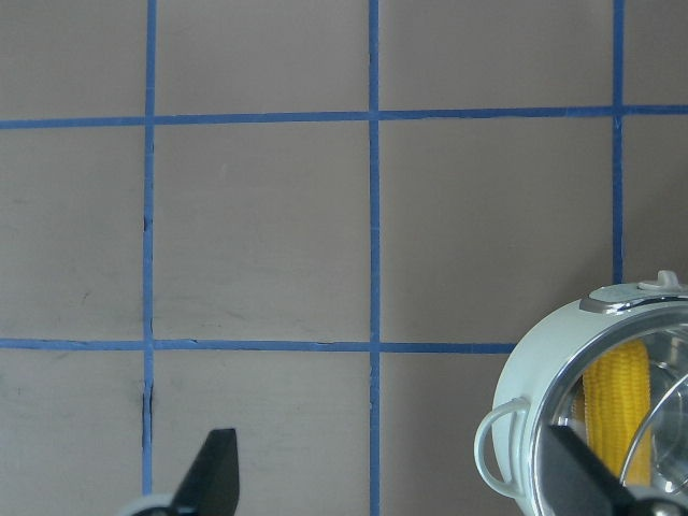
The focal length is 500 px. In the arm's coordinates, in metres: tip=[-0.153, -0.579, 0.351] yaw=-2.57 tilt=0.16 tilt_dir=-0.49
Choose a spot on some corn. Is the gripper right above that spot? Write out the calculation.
Corn: pixel (617, 378)
Going straight down, the gripper lands at: (387, 327)
Offset right in the image ≈ 0.184 m
Offset up in the image ≈ -0.033 m
Image right, in the arm's axes = (cos(yaw), sin(yaw)) = (cos(-2.57), sin(-2.57)) = (-0.841, -0.541)
Image up, in the arm's axes = (-sin(yaw), cos(yaw)) = (0.541, -0.841)
Move = offset right × image right + offset up × image up = 0.184 × (-0.841, -0.541) + (-0.033) × (0.541, -0.841) = (-0.173, -0.072) m
Target = tip + move = (-0.153, -0.579) + (-0.173, -0.072) = (-0.326, -0.651) m
Length of the move = √((-0.173)² + (-0.072)²) = 0.187 m
Lined up (within 0.02 m)? 0.187 ≥ 0.02, so no
